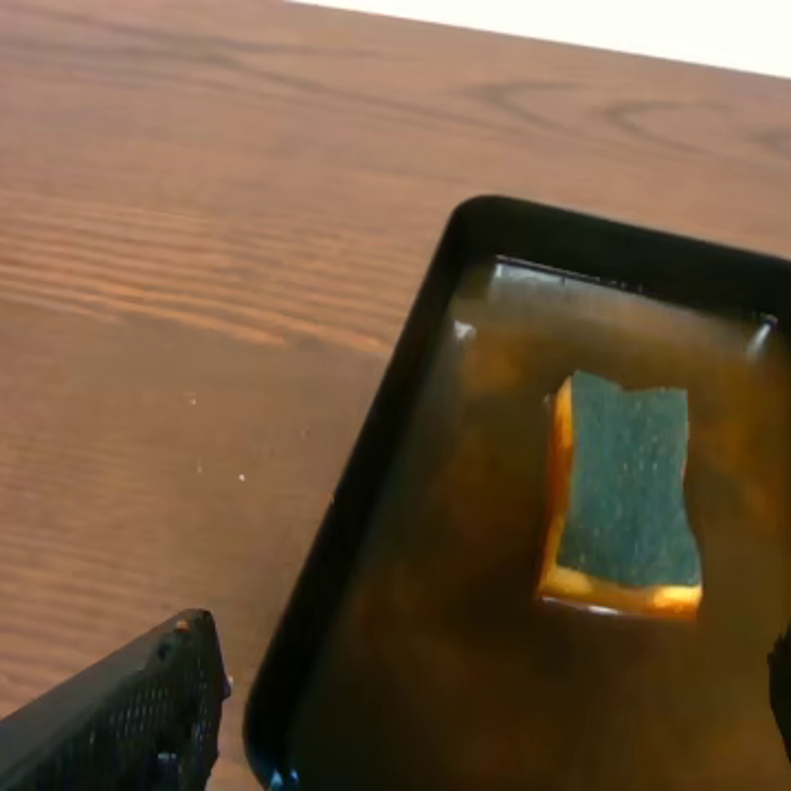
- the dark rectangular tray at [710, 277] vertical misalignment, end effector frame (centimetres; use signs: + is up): -3.0
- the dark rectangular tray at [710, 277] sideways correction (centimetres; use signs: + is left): -10.4
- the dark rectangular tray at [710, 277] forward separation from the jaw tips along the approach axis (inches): 10.8
